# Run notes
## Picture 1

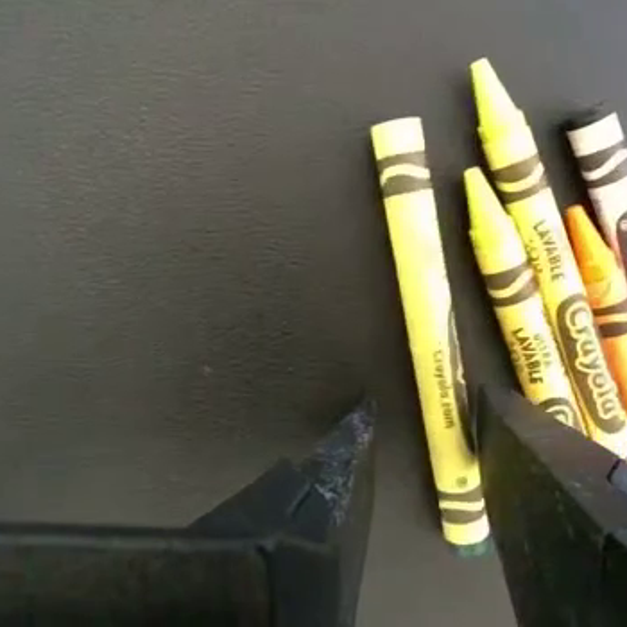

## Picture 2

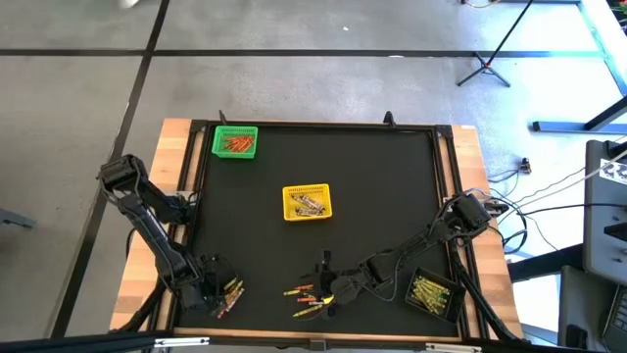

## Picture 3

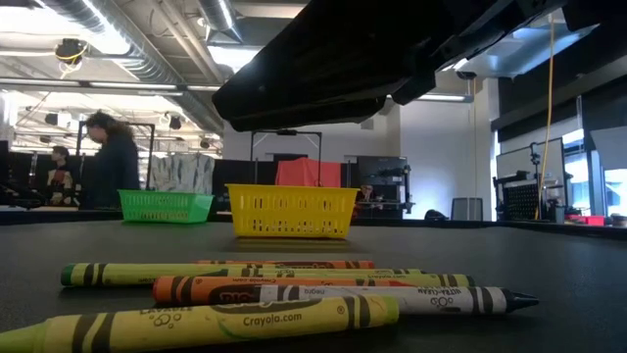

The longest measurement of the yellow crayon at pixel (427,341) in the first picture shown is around 8 cm.
